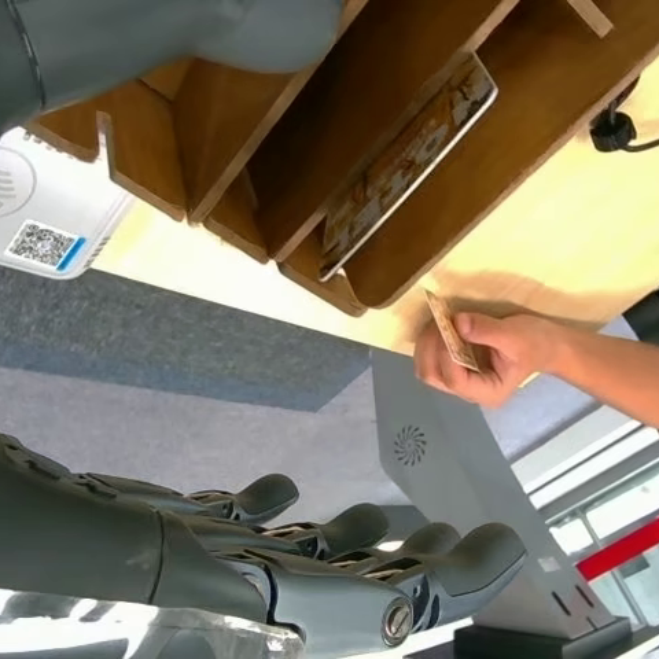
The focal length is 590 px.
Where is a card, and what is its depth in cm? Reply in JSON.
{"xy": [461, 350], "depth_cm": 41.6}
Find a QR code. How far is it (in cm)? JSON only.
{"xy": [40, 246], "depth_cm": 23.1}
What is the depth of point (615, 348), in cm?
48.1
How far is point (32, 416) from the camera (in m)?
1.75
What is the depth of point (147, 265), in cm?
29.6
